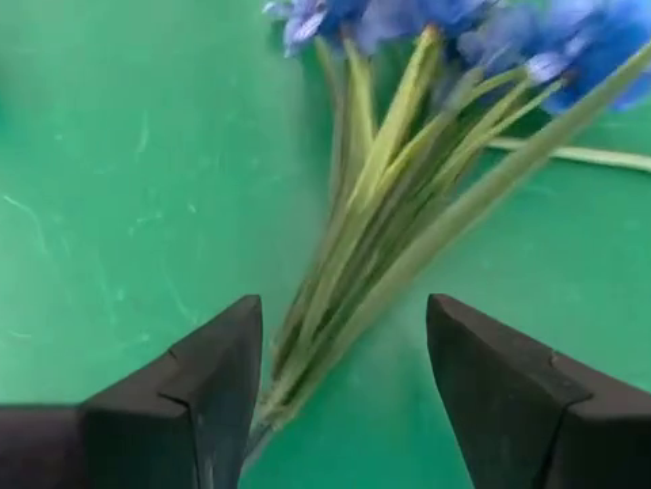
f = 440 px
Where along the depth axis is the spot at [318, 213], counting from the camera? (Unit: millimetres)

approx. 159 millimetres

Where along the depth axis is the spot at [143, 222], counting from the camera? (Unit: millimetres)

approx. 161 millimetres

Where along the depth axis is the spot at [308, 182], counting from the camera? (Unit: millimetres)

approx. 163 millimetres

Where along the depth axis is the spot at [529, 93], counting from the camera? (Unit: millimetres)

approx. 146 millimetres

